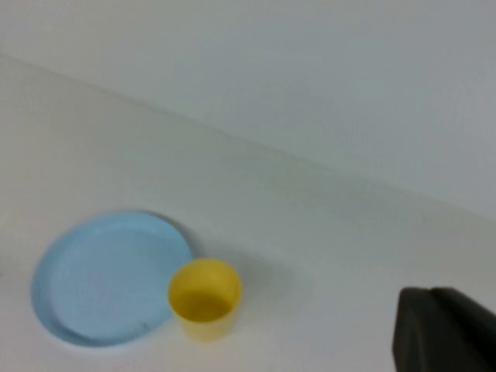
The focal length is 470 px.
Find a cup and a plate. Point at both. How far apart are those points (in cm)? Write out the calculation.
Cup: at (205, 297), depth: about 54.4 cm
Plate: at (109, 277), depth: about 57.0 cm
Offset across the image: about 12.0 cm
Depth offset = 57.0 - 54.4 = 2.6 cm
Straight-line distance = sqrt(offset across the image^2 + depth offset^2) = sqrt(12.0^2 + 2.6^2) = 12.3 cm
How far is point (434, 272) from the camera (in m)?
0.596
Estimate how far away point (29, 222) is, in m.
0.622
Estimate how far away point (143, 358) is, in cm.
51.6
